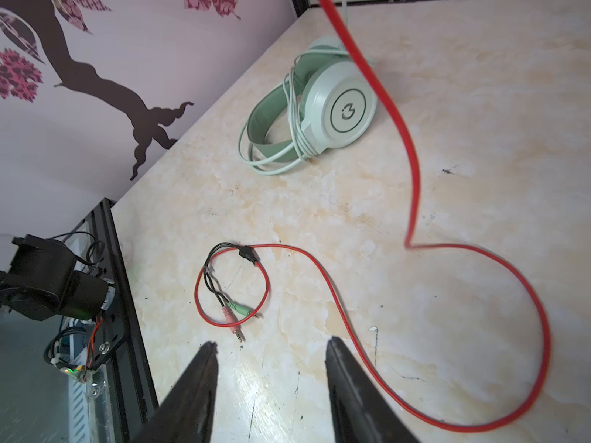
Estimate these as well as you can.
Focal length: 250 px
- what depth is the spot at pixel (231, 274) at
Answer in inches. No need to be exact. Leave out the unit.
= 13
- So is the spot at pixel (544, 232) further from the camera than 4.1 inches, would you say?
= yes
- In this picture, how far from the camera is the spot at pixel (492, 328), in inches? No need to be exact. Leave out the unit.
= 9
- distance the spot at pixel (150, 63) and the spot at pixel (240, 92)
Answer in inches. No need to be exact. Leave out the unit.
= 9
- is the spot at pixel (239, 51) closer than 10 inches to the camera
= no
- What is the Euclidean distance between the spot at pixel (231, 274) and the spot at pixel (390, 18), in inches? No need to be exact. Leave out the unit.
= 20
